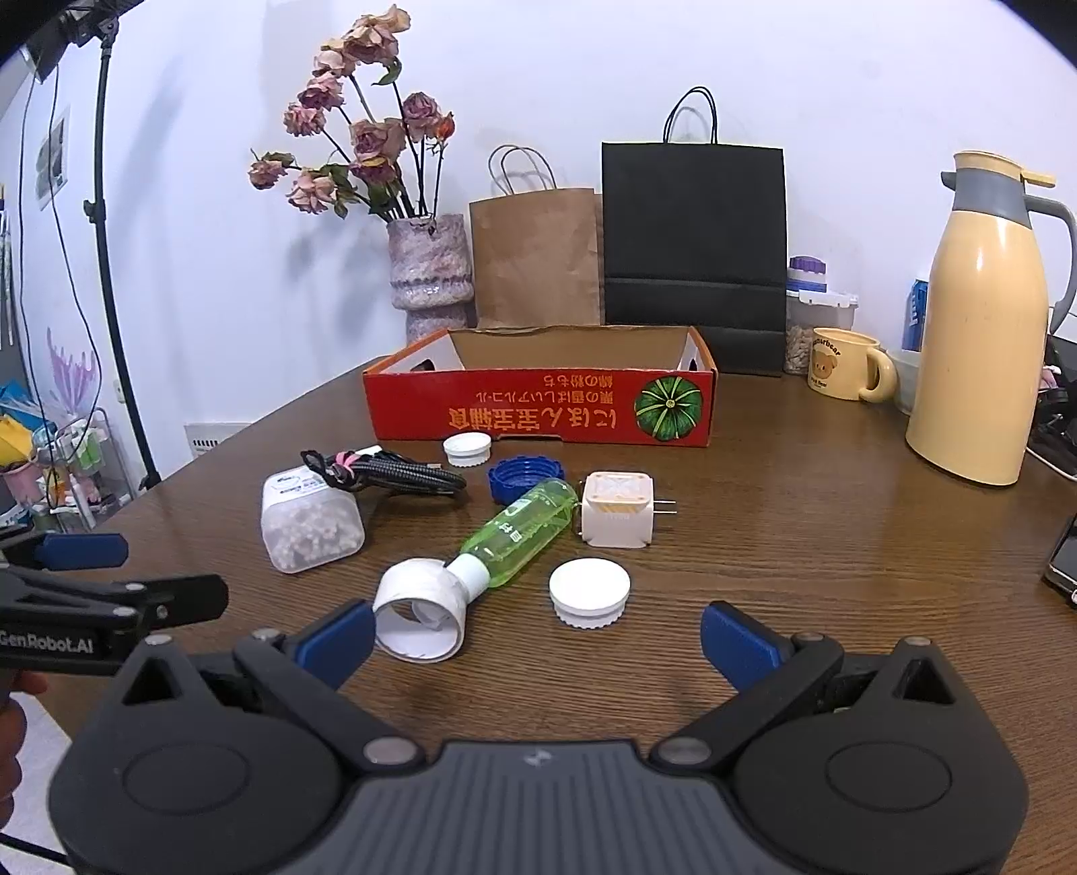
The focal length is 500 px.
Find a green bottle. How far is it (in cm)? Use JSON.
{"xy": [491, 557], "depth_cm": 25.9}
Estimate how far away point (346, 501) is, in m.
0.290
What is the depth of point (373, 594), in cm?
27.1
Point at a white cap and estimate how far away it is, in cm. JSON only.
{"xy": [589, 590], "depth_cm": 24.2}
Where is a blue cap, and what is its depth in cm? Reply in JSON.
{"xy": [513, 475], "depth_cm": 36.7}
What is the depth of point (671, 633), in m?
0.232
